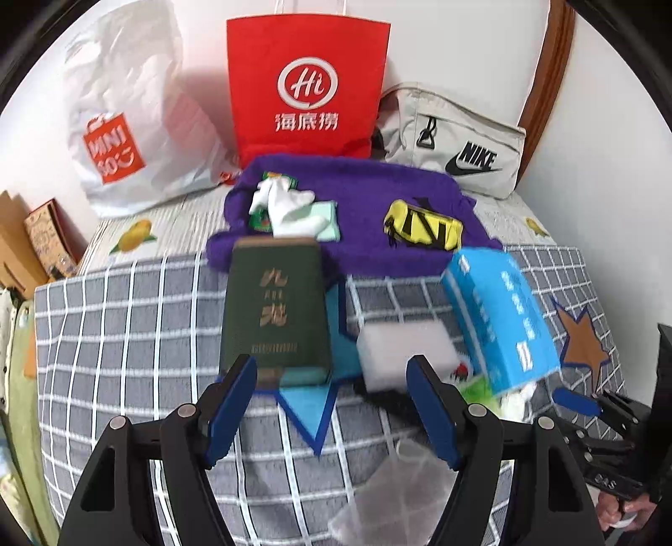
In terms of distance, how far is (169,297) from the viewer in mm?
235

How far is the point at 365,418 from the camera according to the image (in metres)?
0.199

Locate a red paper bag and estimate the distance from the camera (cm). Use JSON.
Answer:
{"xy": [307, 84], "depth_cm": 27.9}

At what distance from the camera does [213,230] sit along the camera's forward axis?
12.11 inches

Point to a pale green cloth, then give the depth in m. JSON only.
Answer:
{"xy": [330, 219], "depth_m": 0.315}

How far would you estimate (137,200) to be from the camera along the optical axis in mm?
290

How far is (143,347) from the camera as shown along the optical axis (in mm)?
207

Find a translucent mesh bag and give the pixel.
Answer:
(387, 492)

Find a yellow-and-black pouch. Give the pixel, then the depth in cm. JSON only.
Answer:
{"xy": [422, 225], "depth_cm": 31.9}

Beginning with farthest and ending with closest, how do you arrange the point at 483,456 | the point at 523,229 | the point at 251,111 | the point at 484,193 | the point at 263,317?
1. the point at 484,193
2. the point at 523,229
3. the point at 251,111
4. the point at 263,317
5. the point at 483,456

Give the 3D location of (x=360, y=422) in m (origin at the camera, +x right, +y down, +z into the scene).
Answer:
(0.024, 0.109, 0.197)

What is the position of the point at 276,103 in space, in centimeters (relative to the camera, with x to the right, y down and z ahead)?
(-8.1, -27.6, 29.8)

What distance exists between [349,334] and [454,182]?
12.94 inches

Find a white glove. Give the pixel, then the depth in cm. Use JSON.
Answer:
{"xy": [290, 210], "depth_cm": 27.7}

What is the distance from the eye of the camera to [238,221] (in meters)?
0.252

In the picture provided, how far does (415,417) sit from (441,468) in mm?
57

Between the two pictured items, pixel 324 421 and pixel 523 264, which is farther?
pixel 523 264

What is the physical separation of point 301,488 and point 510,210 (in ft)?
1.934

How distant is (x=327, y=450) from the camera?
0.593 ft

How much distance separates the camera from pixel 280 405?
0.659ft

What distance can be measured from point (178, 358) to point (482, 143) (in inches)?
22.31

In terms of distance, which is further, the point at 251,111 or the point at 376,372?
the point at 251,111

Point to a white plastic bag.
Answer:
(126, 109)
